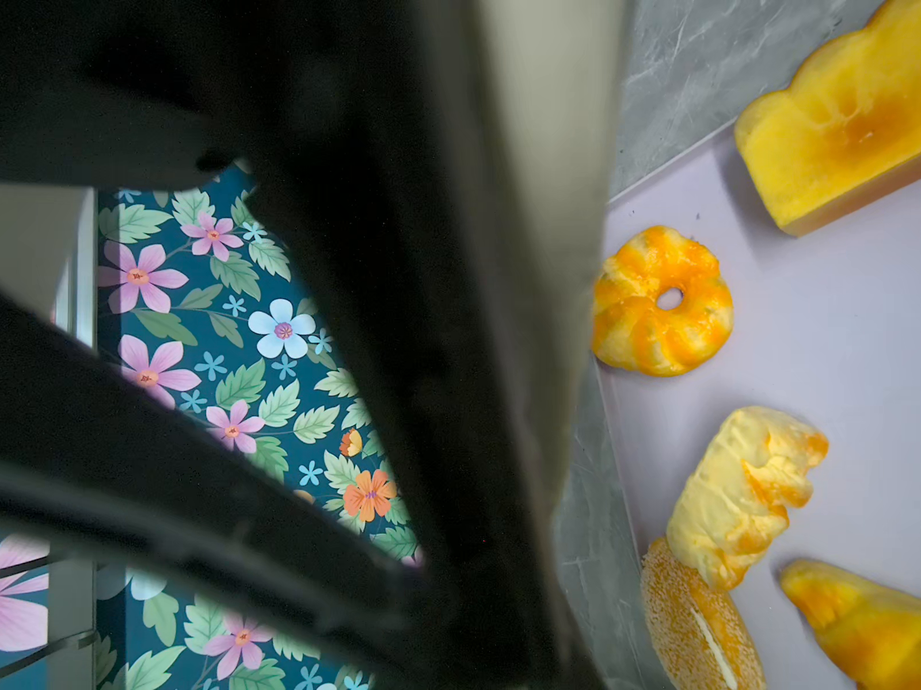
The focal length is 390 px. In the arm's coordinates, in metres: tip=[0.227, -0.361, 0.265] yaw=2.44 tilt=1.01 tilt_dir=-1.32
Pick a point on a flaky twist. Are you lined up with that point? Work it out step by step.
Flaky twist: at (739, 496)
Where the gripper would land if lowered straight down: (762, 456)
Error right in the image ≈ -0.012 m
Error up in the image ≈ -0.023 m
Image right, in the arm's axes = (cos(yaw), sin(yaw)) = (cos(2.44), sin(2.44)) = (-0.764, 0.645)
Image up, in the arm's axes = (-sin(yaw), cos(yaw)) = (-0.645, -0.764)
Move = error right × image right + error up × image up = -0.012 × (-0.764, 0.645) + (-0.023) × (-0.645, -0.764) = (0.024, 0.010) m
New position = tip + move = (0.227, -0.361) + (0.024, 0.010) = (0.251, -0.351) m
Distance to move = √(0.024² + 0.010²) = 0.026 m
Lined up (within 0.02 m)? 0.026 ≥ 0.02, so no
